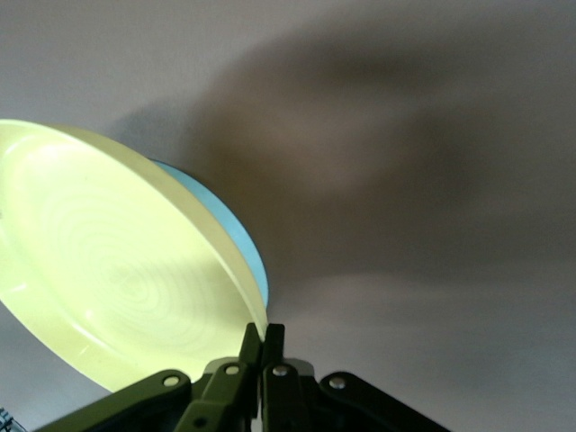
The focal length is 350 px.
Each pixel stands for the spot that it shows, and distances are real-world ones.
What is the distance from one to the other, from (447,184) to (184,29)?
16.2cm

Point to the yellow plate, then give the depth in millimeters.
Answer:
(118, 279), 179 millimeters

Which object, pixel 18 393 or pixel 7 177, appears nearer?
pixel 7 177

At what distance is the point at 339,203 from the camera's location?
0.666 ft

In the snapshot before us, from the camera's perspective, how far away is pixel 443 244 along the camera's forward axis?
189mm

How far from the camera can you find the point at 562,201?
0.156m

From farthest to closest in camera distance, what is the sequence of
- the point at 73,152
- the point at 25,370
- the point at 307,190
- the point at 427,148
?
1. the point at 25,370
2. the point at 307,190
3. the point at 427,148
4. the point at 73,152

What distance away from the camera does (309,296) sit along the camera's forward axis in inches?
9.81

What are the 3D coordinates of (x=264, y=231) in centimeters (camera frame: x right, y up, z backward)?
(-1.8, -1.0, -23.7)

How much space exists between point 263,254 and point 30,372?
1.696 ft

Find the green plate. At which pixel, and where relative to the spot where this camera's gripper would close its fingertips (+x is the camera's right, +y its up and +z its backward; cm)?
[135, 261], offset (-6.4, 3.8, -0.4)

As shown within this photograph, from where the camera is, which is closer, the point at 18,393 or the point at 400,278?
the point at 400,278

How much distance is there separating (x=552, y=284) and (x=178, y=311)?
0.191 m

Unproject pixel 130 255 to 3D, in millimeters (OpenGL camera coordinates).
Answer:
(-76, -18, -166)

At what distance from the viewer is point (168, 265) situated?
162 mm

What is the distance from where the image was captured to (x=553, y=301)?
0.179 metres

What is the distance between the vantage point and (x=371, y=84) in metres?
0.165

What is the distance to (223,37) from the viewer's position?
0.601ft

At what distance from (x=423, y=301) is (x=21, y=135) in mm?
222
